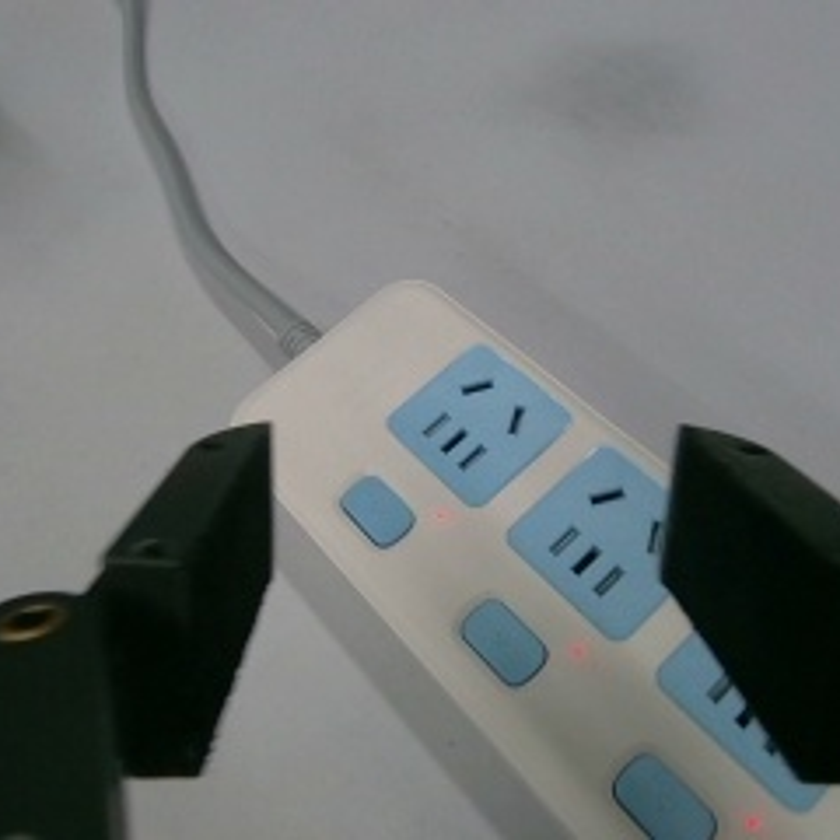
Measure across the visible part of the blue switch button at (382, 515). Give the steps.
Physical size ≈ 1.8 cm
Edge pixels: (351, 484), (403, 536)
Apparent size = √((403 - 351)² + (536 - 484)²) = 74 px
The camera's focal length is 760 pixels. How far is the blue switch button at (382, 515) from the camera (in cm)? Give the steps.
Depth = focal length × physical size / apparent size = 760 × 1.8 / 74 = 18.5 cm
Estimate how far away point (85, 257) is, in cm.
28.2
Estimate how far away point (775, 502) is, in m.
0.080
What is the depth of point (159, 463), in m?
0.231
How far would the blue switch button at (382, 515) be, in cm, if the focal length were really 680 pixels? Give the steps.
Depth = focal length × physical size / apparent size = 680 × 1.8 / 74 = 16.5 cm
